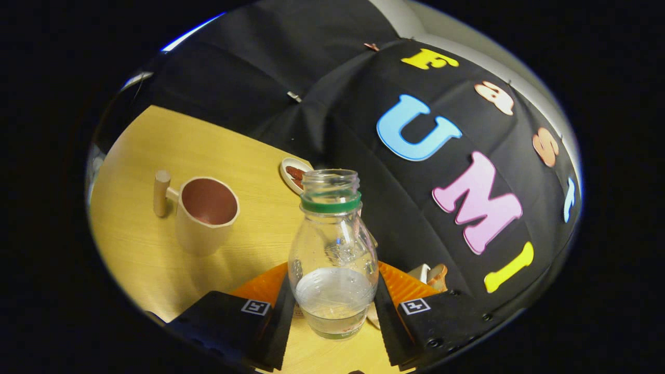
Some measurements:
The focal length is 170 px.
Operator: How far into the scene is the spot at (409, 157), counting from the camera?
(A) 595 mm
(B) 322 mm
Robot: A
Operator: How far into the scene is the spot at (270, 220), counting from the camera?
(A) 390 mm
(B) 221 mm
Robot: A
Operator: How far into the scene is the spot at (379, 93), counting from the camera?
(A) 675 mm
(B) 973 mm
(C) 2024 mm
(D) 1403 mm
Robot: A
Operator: How far into the scene is the spot at (329, 83), counting from the camera?
(A) 849 mm
(B) 445 mm
(C) 1619 mm
(D) 3089 mm
Robot: A
Operator: How far into the scene is the spot at (409, 90), counting from the camera?
(A) 607 mm
(B) 404 mm
Robot: A
Operator: How far into the scene is the spot at (466, 266), counting from the camera?
(A) 456 mm
(B) 2045 mm
(C) 216 mm
(D) 966 mm
Robot: A
Operator: The spot at (346, 192) — depth?
(A) 91 mm
(B) 164 mm
(C) 293 mm
Robot: A
